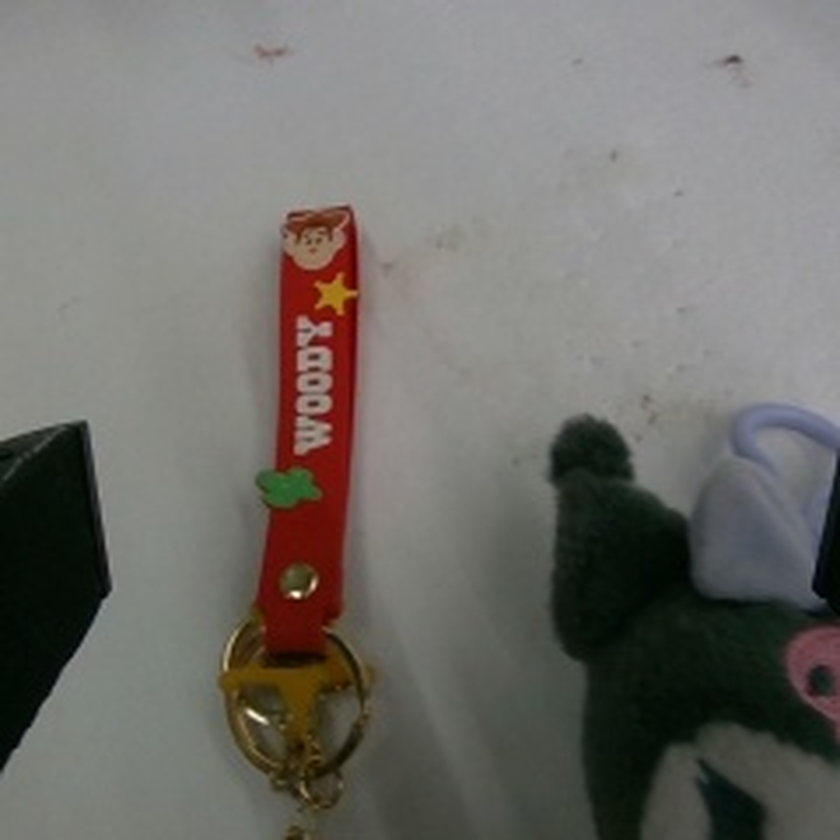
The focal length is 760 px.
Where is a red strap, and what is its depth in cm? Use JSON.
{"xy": [302, 488], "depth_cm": 16.5}
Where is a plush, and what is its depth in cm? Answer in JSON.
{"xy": [757, 733], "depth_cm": 10.1}
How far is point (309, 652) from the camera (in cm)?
14.9
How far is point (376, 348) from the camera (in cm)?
18.9
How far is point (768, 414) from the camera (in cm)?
17.0
